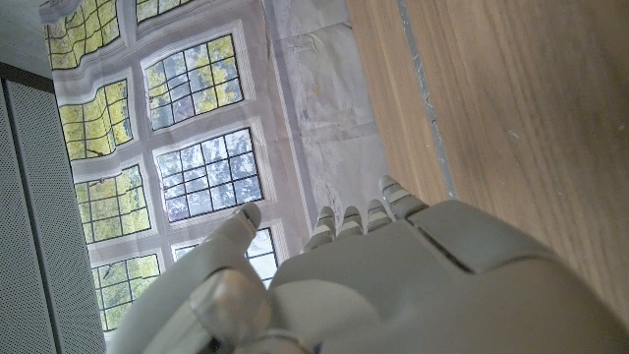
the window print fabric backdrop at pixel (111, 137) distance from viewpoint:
655 mm
